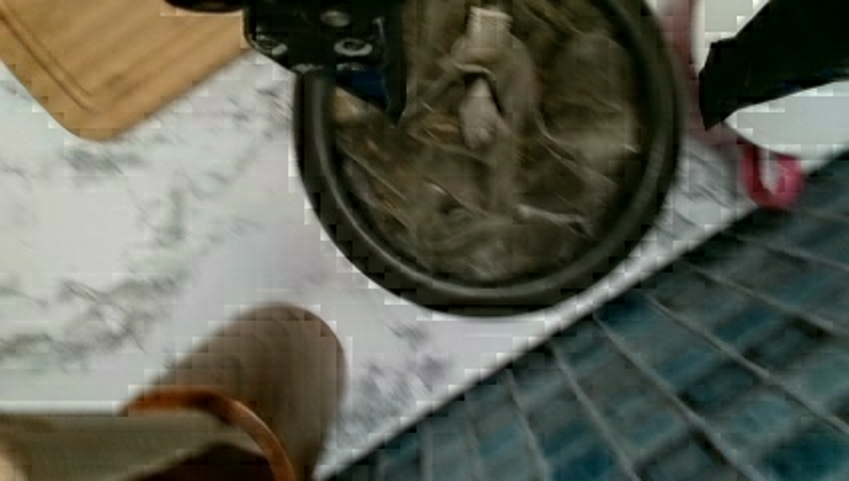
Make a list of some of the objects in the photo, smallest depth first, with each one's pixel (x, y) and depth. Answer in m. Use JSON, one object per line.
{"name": "brown cylindrical container", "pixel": [275, 375], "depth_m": 0.287}
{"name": "pink handled object", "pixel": [675, 23], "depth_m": 0.337}
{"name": "wooden cutting board", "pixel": [99, 67], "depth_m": 0.358}

